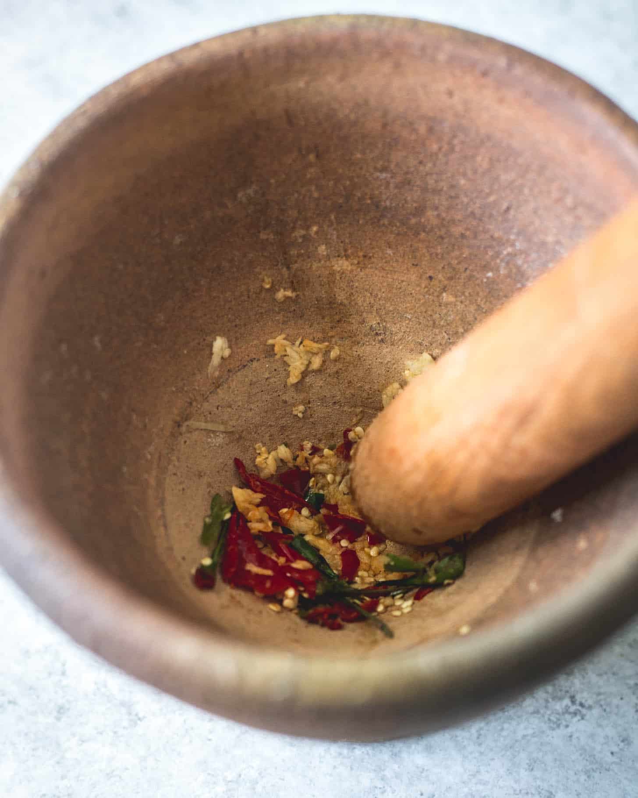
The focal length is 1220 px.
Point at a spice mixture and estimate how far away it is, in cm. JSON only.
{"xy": [315, 535], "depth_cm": 26.9}
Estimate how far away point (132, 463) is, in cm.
24.3
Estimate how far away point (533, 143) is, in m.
0.240
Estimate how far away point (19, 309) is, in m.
0.220
